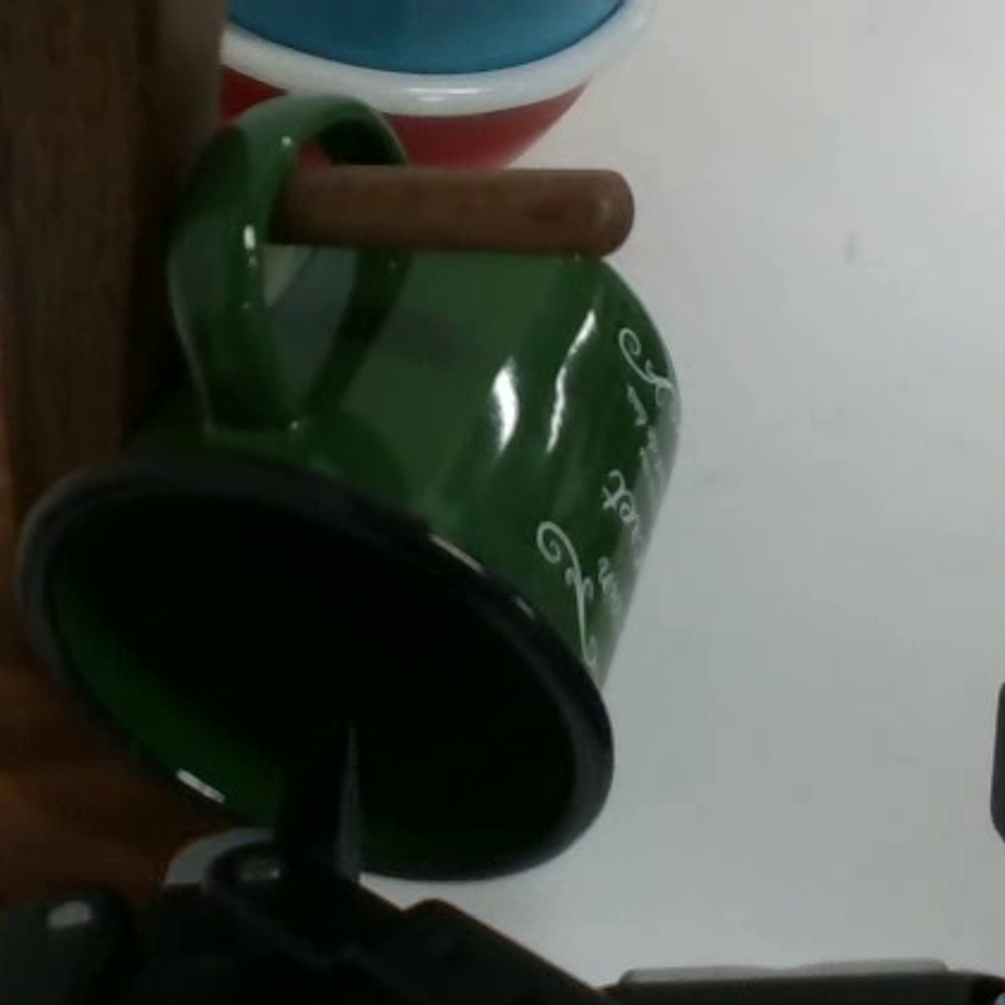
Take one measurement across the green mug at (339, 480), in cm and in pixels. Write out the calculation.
Real span ≈ 7.4 cm
Opposite edges: (163, 397), (624, 614)
Span in the image = √((624 − 163)² + (614 − 397)²) = 510 px
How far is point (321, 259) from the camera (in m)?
0.210
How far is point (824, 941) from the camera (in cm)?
31.3
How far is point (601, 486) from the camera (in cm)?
21.0
